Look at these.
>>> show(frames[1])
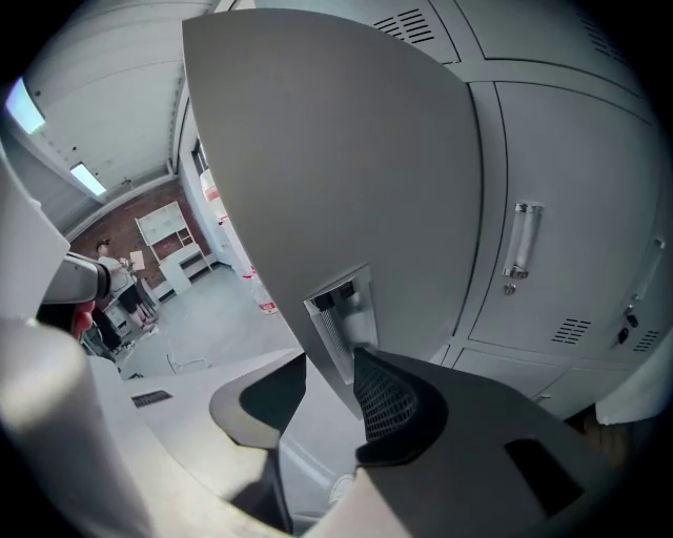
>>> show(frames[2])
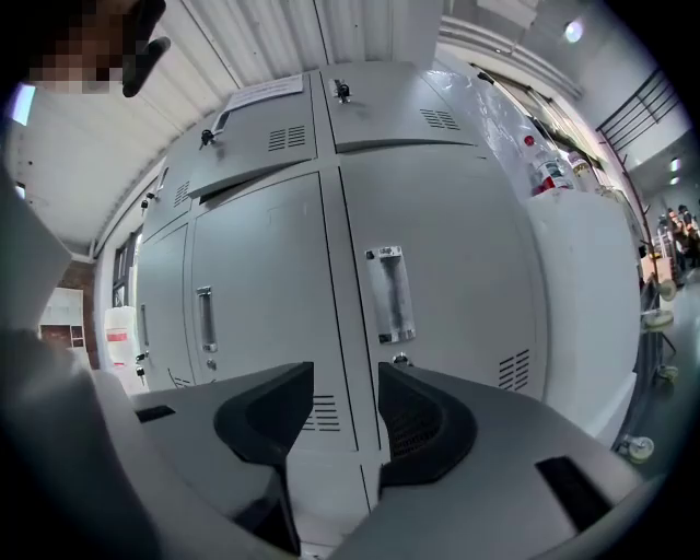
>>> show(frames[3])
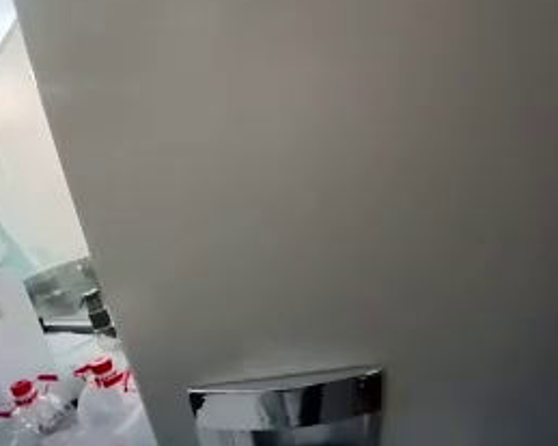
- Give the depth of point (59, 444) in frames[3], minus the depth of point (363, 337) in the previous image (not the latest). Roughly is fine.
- 415mm
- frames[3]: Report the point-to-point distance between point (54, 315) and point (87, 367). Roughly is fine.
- 1157mm
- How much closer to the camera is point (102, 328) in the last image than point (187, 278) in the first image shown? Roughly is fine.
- 1469mm
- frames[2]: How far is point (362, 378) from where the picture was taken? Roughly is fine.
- 186mm
